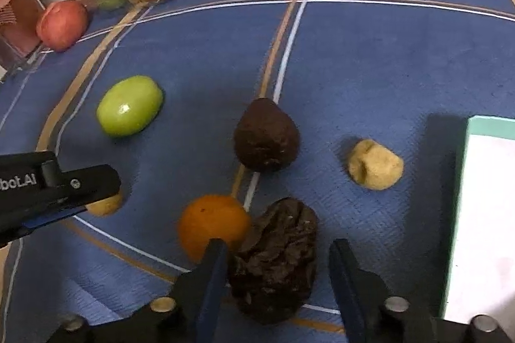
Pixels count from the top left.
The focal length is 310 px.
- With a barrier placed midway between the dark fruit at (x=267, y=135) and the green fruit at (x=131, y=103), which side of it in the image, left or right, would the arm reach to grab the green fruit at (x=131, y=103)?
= left
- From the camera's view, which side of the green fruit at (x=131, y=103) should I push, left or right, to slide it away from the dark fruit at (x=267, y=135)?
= right
